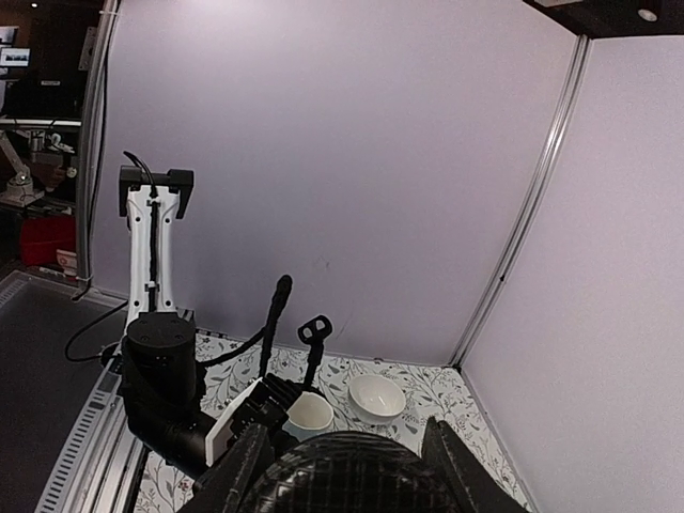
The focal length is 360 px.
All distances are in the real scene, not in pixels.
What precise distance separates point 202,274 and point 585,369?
84.0 centimetres

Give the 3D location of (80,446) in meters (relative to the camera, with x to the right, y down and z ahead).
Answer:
(-0.414, 0.302, 0.414)

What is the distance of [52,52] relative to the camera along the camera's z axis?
0.59 m

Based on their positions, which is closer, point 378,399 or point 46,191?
point 378,399

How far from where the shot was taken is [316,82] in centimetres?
66.2

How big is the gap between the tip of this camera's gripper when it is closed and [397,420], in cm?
65.8

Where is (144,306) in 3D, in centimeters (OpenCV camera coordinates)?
(-20.0, 5.2, 32.7)

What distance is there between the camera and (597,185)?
0.61 metres

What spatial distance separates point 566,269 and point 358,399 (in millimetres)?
503

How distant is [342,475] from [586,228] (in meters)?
0.76

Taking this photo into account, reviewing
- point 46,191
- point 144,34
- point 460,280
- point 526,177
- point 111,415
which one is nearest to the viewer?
point 111,415

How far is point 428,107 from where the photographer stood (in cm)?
70.5

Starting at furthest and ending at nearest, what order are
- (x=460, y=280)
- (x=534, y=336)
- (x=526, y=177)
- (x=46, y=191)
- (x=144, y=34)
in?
(x=46, y=191), (x=460, y=280), (x=526, y=177), (x=534, y=336), (x=144, y=34)

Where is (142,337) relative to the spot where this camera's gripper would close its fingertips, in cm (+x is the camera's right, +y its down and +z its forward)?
(-14.8, 0.8, 14.1)

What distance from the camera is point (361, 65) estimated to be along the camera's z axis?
65.6 cm

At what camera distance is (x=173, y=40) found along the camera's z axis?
584 millimetres

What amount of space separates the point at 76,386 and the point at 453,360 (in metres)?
0.95

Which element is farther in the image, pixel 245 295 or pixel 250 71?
pixel 245 295

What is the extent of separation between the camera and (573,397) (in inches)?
22.34

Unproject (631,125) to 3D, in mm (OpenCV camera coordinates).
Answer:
(557, -249, 523)

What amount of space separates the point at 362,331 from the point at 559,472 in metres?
0.58

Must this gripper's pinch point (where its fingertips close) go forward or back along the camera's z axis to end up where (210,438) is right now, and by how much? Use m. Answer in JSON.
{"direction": "forward", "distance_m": 0.112}

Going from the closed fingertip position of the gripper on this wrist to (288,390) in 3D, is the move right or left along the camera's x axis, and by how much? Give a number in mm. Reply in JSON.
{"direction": "left", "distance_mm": 34}

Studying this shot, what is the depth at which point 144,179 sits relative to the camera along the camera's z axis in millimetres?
375

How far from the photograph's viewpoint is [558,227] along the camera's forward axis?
71.1 cm

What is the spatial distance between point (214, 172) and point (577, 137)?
0.80 meters
